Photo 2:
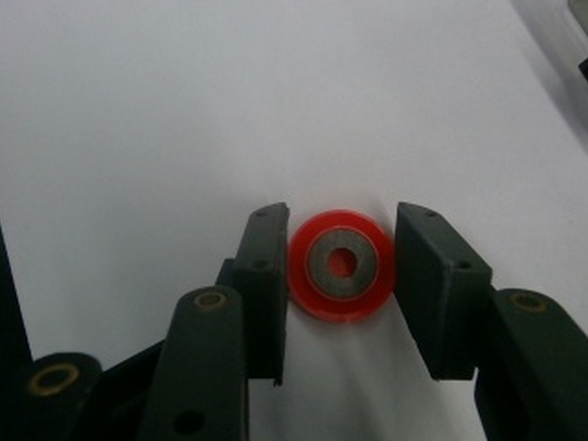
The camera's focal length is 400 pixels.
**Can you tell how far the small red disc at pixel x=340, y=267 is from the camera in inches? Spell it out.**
four inches

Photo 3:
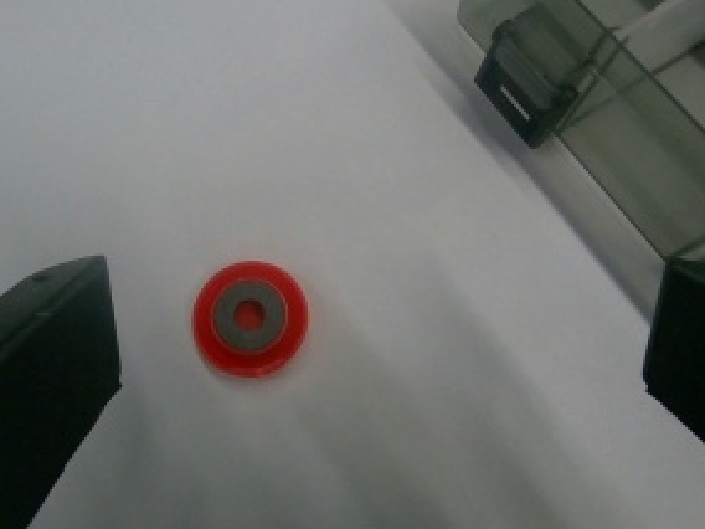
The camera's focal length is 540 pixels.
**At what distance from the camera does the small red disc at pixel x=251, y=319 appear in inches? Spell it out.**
five inches

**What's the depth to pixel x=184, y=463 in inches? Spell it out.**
five inches

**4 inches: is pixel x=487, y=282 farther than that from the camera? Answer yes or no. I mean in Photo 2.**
no

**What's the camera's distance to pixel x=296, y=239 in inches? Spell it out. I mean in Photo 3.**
six inches

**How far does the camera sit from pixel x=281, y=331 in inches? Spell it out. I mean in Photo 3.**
five inches

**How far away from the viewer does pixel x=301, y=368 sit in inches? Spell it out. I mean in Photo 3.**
five inches

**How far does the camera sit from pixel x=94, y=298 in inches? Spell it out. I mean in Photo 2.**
five inches

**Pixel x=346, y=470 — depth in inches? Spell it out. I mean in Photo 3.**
five inches

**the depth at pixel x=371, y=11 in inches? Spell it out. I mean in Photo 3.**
seven inches

